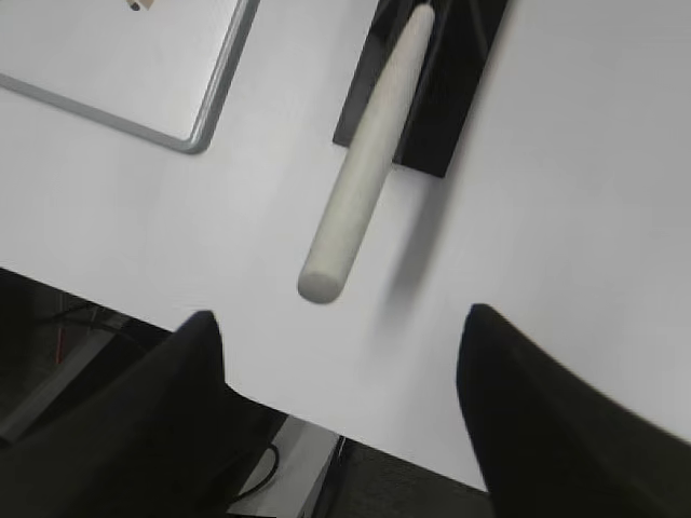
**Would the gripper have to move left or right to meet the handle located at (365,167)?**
Right.

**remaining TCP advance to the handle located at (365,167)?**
0.104m.

